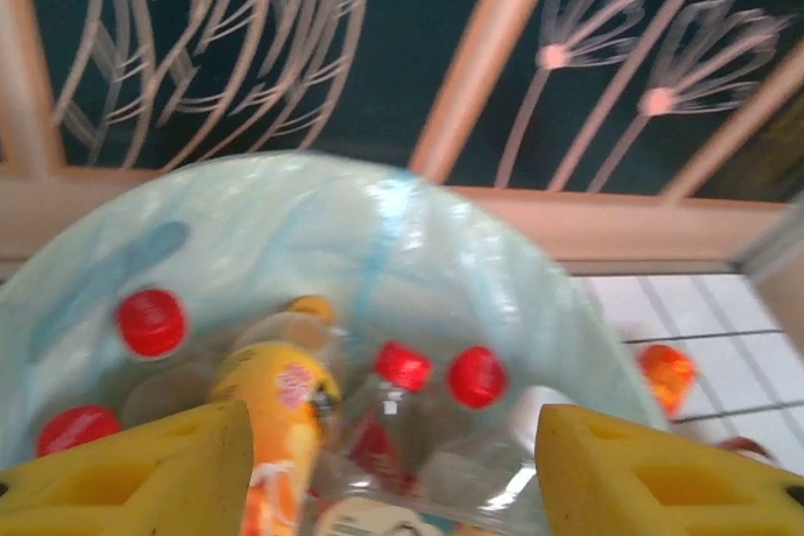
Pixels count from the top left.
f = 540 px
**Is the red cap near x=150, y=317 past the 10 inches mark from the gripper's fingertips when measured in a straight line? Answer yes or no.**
no

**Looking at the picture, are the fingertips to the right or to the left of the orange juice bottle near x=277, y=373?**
right

